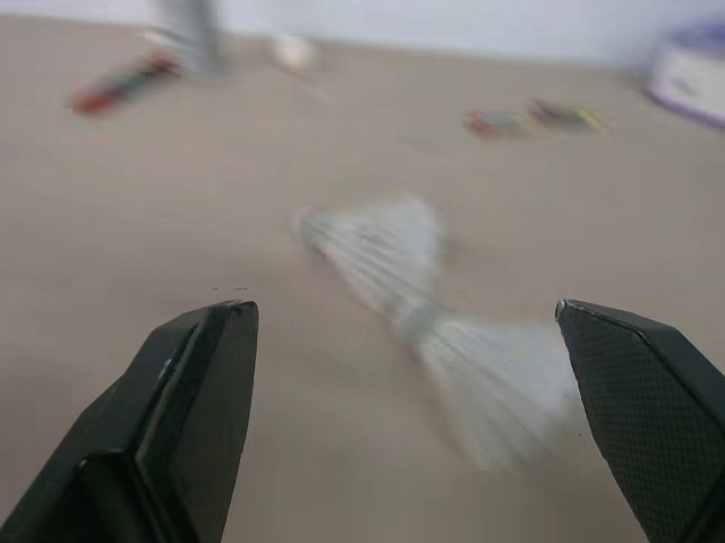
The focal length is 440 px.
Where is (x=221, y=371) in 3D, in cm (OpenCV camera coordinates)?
(-2.4, 1.7, 7.5)

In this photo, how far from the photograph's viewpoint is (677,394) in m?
0.064

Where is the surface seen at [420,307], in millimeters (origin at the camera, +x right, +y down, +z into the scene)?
(29, 16, 214)

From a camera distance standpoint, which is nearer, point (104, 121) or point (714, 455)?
point (714, 455)

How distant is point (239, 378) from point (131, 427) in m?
0.031

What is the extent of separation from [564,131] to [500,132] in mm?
63

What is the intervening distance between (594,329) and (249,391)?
72 mm

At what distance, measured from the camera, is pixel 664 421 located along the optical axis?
0.220 ft

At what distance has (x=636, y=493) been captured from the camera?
0.074 metres

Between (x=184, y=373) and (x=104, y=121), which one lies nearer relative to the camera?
(x=184, y=373)

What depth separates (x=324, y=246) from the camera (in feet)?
0.808

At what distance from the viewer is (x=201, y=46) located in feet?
1.440

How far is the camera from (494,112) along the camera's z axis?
423mm

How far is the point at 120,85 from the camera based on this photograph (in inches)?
17.64

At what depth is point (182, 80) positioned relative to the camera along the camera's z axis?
46.5cm

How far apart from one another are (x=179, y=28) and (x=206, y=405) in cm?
46.8

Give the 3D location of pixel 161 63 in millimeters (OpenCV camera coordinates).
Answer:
(-222, -233, 488)

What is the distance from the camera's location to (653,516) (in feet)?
0.227
